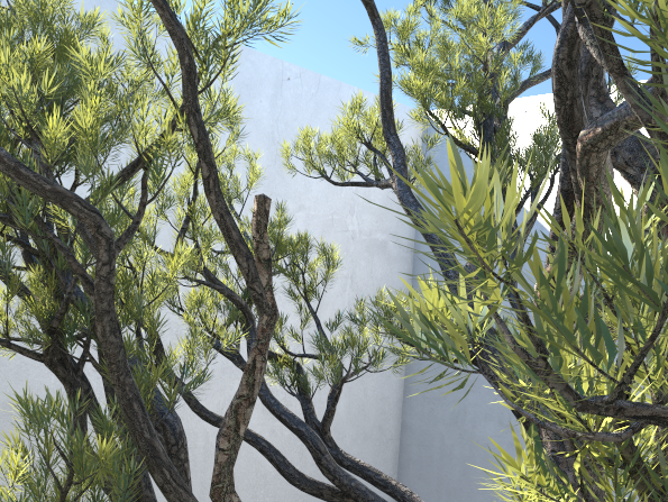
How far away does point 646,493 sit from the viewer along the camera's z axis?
16.8 inches

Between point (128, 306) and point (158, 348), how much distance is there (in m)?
0.49

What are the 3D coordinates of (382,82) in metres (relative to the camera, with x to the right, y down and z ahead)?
(0.09, -0.33, 2.04)

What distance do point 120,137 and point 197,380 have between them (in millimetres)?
390

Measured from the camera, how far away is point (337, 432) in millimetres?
5562

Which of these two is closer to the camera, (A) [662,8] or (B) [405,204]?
(A) [662,8]

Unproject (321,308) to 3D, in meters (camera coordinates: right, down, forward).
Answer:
(-0.07, 0.32, 5.48)

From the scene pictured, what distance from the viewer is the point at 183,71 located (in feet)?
3.33

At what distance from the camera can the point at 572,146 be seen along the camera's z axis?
135 centimetres

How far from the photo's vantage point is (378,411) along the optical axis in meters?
5.84

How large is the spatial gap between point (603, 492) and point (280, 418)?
24.0 inches

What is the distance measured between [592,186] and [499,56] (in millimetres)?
932

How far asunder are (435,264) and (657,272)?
5.68 meters

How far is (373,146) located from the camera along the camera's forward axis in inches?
81.6

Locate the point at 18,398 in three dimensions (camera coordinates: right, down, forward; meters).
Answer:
(-0.30, 0.14, 0.93)

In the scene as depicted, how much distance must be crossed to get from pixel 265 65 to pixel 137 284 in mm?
3830

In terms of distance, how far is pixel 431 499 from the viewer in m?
5.77

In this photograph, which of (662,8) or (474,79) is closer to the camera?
(662,8)

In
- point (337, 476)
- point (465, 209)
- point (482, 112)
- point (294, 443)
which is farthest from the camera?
point (294, 443)

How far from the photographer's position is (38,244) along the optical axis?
1352 millimetres

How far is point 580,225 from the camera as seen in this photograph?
0.38m

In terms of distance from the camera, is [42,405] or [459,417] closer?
[42,405]

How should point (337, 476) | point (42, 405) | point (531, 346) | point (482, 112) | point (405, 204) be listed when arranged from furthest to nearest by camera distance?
point (482, 112)
point (405, 204)
point (337, 476)
point (42, 405)
point (531, 346)
